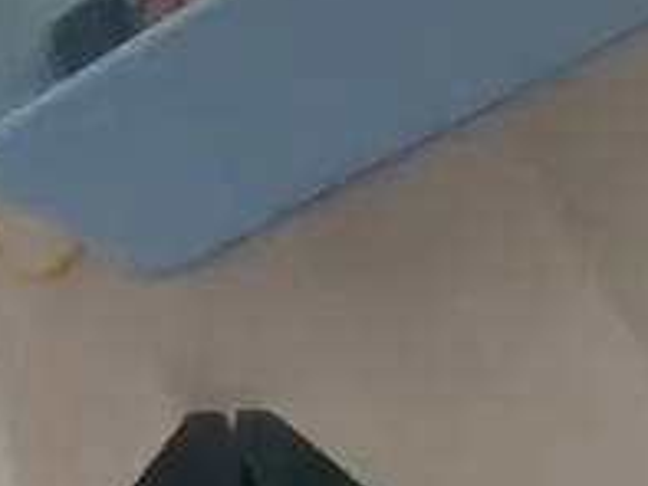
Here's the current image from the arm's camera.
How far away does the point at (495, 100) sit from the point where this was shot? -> Approximately 244 millimetres.
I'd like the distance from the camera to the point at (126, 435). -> Around 249 millimetres.
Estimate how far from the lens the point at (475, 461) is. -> That's 218 millimetres.
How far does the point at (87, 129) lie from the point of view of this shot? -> Looks like 198 millimetres.
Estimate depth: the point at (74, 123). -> Somewhere near 194 millimetres.
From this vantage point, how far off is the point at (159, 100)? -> 198 millimetres from the camera.
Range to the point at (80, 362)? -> 262 millimetres, roughly.
